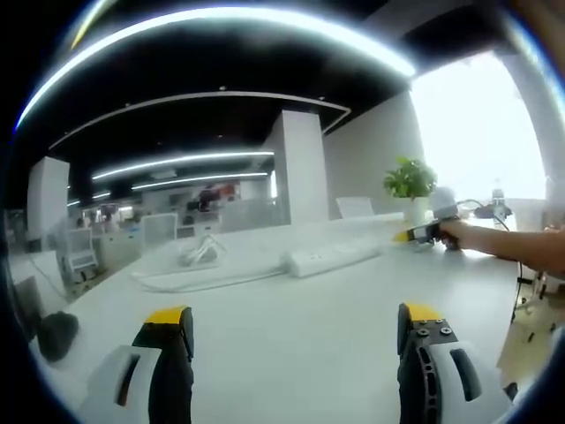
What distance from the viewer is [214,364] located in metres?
0.11

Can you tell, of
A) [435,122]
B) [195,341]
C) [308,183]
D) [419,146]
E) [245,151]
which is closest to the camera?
[195,341]

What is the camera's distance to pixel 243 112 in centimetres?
295.6

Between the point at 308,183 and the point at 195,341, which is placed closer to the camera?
the point at 195,341

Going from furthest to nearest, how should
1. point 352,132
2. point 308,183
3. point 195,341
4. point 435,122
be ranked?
1. point 308,183
2. point 352,132
3. point 435,122
4. point 195,341

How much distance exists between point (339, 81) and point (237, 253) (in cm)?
269.7

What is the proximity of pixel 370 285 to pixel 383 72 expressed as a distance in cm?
251.2

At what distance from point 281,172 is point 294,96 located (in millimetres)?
1388

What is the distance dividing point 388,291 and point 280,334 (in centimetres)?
15.3

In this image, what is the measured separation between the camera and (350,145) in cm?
269.2

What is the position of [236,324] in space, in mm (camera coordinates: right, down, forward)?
(-59, 114, 177)

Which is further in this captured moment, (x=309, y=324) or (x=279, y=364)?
(x=309, y=324)

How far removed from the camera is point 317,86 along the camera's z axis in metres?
2.18

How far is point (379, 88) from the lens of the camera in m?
1.76

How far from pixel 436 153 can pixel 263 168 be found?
3.92 metres

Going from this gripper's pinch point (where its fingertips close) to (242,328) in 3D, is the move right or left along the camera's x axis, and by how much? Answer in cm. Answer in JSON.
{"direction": "left", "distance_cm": 4.8}

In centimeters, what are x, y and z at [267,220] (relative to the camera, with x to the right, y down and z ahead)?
(-16.2, -0.2, 137.5)

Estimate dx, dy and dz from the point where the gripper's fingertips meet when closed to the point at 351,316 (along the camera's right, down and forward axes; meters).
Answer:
(0.070, 0.054, 0.053)

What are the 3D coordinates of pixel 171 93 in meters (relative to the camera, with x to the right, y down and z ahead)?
(-1.799, -1.937, 1.917)

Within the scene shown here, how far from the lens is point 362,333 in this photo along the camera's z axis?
0.479 ft

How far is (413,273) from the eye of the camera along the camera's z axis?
9.86 inches

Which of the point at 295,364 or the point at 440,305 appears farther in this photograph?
the point at 440,305

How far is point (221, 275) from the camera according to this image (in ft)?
1.05

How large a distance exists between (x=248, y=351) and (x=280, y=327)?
0.153ft

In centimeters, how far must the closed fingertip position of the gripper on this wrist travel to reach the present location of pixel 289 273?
19.6

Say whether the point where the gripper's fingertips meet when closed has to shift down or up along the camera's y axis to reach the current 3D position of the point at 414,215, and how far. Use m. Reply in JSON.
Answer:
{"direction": "up", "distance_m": 0.080}

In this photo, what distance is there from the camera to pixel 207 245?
0.43m
